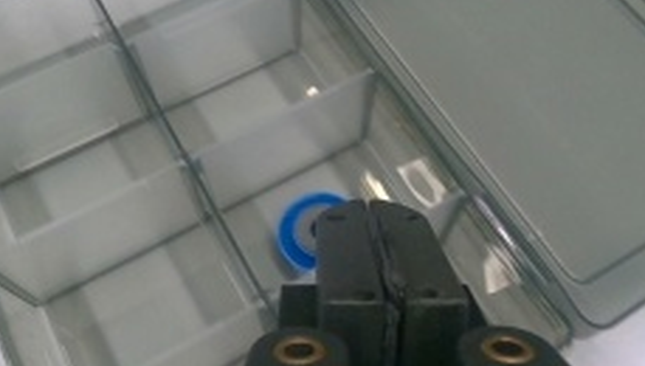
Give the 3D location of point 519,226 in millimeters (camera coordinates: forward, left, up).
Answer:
(214, -69, -15)

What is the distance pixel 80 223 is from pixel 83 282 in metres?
0.036

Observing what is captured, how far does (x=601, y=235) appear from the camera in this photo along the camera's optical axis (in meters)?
0.214

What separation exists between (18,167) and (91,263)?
5.0 centimetres

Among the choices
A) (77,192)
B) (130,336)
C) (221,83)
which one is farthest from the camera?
(221,83)

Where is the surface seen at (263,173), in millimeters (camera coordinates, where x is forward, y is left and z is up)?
(206, 20, 3)

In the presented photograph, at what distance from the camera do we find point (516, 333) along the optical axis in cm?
7.4

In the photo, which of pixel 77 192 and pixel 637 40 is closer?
pixel 77 192

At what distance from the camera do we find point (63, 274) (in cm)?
18.9

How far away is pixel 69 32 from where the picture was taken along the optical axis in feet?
0.785

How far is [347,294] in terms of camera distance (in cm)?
7.8

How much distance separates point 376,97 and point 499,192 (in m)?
0.058

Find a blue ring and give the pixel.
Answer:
[305, 223]

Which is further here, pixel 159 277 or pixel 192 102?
pixel 192 102

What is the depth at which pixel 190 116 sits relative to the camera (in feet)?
0.757

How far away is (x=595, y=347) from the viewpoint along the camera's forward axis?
0.644 feet

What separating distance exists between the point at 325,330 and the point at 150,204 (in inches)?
4.69

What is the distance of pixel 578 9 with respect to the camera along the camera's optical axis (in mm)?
258
